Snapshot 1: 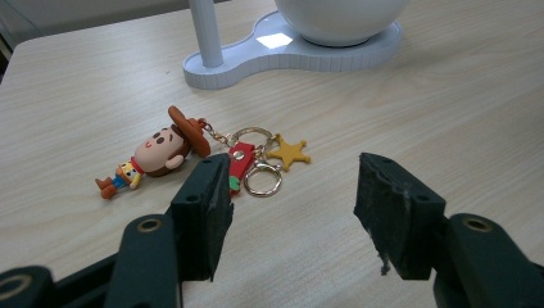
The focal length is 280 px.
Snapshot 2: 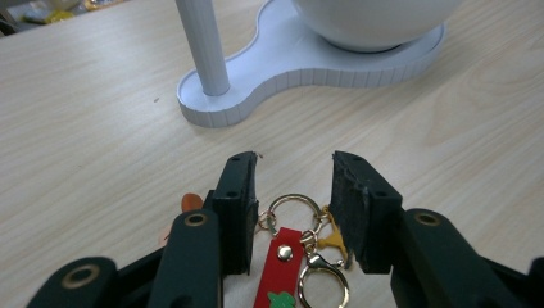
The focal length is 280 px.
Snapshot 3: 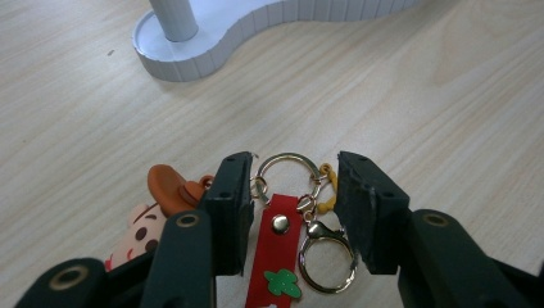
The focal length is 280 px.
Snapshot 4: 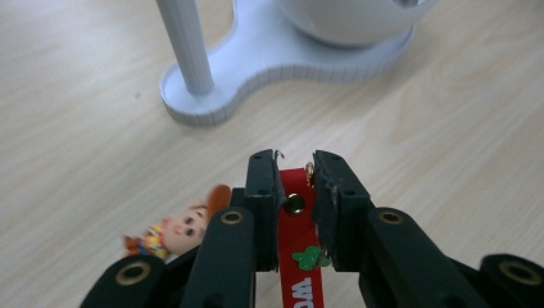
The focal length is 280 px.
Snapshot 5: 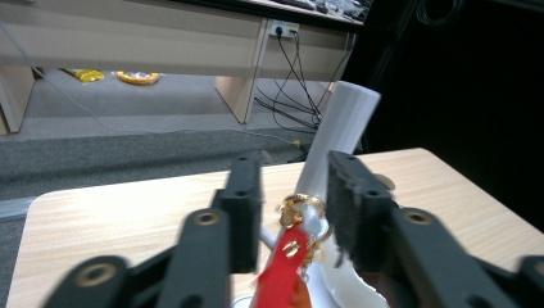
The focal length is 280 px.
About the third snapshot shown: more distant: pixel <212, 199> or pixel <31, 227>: pixel <31, 227>
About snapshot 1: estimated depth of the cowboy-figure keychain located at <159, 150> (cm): 17.0
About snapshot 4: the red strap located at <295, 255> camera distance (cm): 9.1
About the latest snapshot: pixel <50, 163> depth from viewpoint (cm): 120.4
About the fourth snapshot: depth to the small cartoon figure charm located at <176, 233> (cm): 15.5
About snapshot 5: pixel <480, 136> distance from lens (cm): 104.1
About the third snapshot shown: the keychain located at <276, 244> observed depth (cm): 11.1
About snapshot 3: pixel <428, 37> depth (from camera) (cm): 16.6
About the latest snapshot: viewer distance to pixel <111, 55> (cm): 122.9
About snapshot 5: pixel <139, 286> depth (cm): 6.2
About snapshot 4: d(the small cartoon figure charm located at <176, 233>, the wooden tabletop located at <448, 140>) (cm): 19.5
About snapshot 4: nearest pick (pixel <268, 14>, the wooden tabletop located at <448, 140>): wooden tabletop located at <448, 140>
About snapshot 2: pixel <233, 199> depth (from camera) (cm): 7.1
